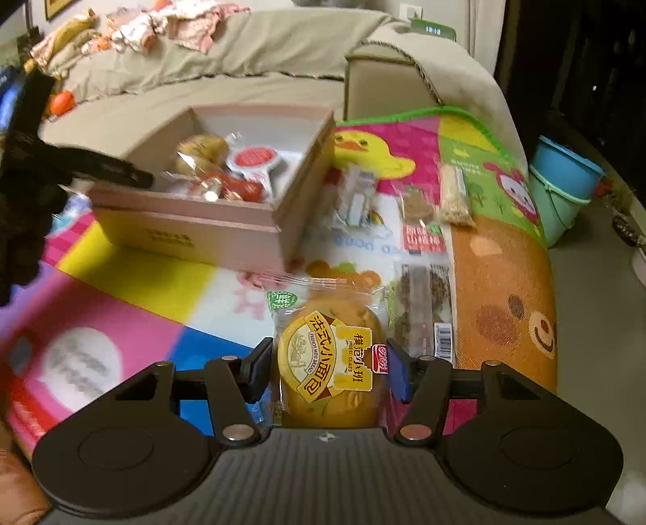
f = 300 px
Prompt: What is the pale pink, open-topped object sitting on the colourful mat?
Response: It is an open box with a few packaged items inside.

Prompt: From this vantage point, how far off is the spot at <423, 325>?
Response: 7.8 in

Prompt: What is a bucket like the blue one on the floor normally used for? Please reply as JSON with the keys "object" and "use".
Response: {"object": "bucket", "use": "holding and carrying water or other things"}

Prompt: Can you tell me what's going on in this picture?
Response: A black gripper is positioned around a packaged round snack on a colourful cartoon mat, with more small packets, an open box and a second robot arm nearby.

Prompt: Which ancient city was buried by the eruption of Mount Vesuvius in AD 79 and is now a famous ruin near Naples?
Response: Pompeii

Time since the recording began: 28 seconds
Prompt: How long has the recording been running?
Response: It has been running for 28 seconds.

